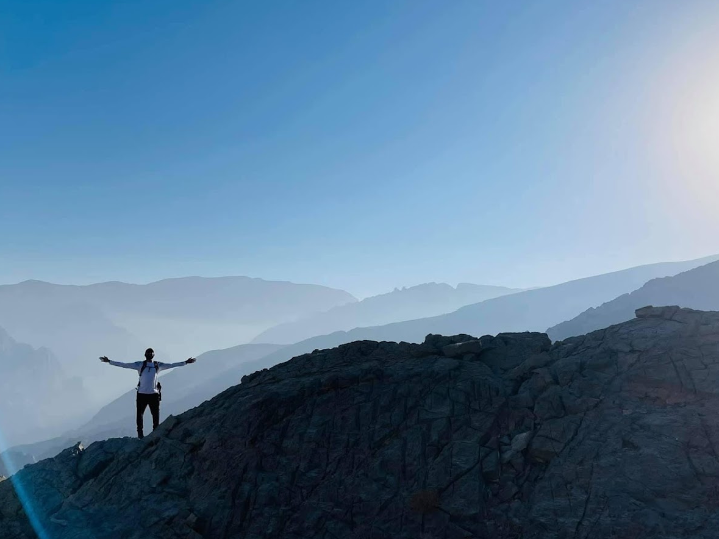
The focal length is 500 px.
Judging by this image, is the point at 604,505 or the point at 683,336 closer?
the point at 604,505

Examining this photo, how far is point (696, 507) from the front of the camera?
1403cm

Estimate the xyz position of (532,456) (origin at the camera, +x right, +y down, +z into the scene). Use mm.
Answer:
(6091, 6633, 17113)

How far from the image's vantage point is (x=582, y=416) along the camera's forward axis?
18.1m

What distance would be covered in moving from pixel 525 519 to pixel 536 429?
3.82 m

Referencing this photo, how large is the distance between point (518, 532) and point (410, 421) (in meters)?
5.82

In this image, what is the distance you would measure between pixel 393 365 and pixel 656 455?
1087cm

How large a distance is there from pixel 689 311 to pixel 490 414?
1173 cm

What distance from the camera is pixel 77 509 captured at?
19304mm

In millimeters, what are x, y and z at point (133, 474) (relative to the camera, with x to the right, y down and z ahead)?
(-8995, 8235, 20182)

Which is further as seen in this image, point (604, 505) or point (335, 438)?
point (335, 438)

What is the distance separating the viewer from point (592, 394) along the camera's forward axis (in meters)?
19.0

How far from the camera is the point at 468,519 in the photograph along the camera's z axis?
15.5 m

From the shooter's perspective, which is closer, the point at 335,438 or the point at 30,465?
the point at 335,438

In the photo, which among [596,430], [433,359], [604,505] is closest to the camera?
[604,505]

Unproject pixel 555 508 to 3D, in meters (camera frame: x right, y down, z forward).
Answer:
(6.13, 7.50, 15.08)

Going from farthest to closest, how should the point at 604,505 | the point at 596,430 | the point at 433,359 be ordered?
the point at 433,359 → the point at 596,430 → the point at 604,505

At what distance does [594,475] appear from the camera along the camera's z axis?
15.8 m

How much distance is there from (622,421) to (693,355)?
480 centimetres

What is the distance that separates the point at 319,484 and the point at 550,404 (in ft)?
30.4

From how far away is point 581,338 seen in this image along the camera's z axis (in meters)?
23.5

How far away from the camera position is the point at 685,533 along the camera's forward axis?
43.5 feet

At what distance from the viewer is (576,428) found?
1772cm
